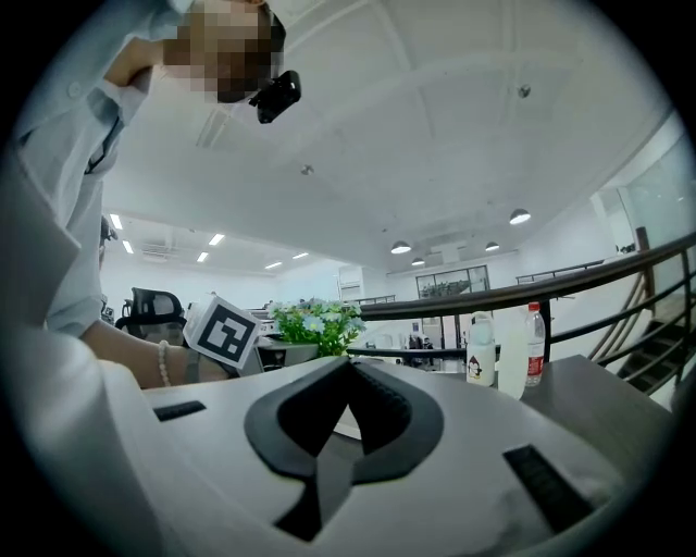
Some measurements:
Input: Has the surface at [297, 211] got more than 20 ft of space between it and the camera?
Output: no
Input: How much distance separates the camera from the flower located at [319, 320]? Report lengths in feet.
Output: 0.9
